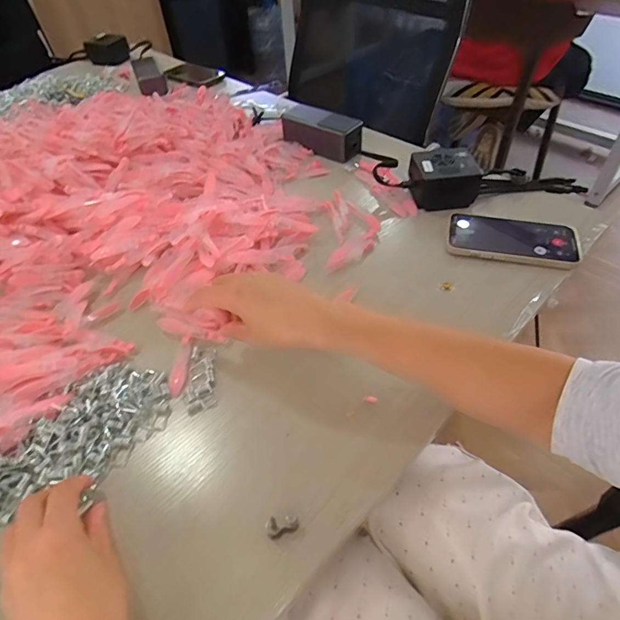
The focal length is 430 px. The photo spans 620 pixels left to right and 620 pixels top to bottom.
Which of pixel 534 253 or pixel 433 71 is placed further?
pixel 433 71

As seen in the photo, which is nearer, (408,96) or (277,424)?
(277,424)

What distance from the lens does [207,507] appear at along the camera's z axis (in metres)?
0.333

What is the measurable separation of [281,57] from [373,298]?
8.192ft

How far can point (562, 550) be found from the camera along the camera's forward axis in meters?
0.395

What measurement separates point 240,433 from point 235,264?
0.195 meters

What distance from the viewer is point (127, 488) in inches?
13.58

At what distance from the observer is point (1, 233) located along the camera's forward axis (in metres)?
0.521

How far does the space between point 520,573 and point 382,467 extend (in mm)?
155

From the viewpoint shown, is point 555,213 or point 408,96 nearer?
point 555,213

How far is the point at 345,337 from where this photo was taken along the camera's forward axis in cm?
33.0

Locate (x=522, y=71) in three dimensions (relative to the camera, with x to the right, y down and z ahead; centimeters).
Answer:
(65.1, -73.3, 131.2)

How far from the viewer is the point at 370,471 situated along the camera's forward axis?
34.8 centimetres

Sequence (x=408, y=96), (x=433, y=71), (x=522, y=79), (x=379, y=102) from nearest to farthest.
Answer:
(x=522, y=79)
(x=433, y=71)
(x=408, y=96)
(x=379, y=102)

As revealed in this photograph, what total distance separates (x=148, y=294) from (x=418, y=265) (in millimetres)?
310

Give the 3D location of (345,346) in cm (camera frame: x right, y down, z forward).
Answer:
(2.8, 2.8, 33.2)

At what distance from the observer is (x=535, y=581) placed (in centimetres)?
36.6

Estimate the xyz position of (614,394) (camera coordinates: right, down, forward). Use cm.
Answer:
(19.5, 5.4, 27.4)

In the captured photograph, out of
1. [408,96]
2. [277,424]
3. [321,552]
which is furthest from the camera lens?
[408,96]

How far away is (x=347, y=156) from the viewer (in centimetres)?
64.7

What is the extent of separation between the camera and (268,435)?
14.59 inches

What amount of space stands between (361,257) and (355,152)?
229mm

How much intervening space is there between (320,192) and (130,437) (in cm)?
38.6
